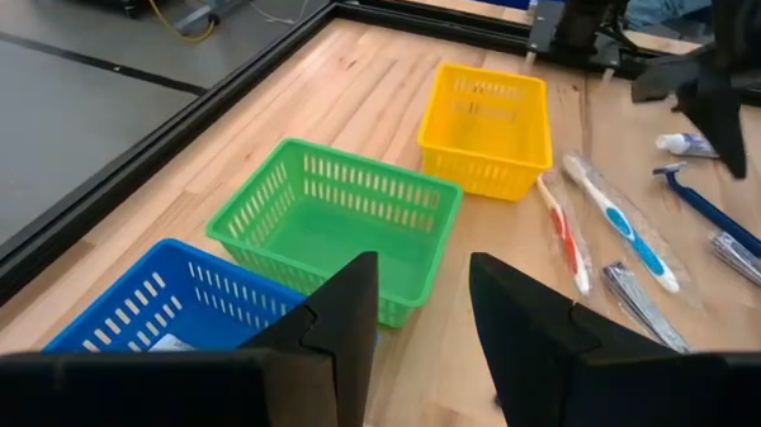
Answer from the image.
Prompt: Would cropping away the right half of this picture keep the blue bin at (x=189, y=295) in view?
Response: Yes.

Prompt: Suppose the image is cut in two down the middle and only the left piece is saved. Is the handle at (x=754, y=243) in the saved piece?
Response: No.

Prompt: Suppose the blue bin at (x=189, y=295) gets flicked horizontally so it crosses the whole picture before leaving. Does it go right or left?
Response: Right.

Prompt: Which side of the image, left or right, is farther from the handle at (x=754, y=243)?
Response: Left.

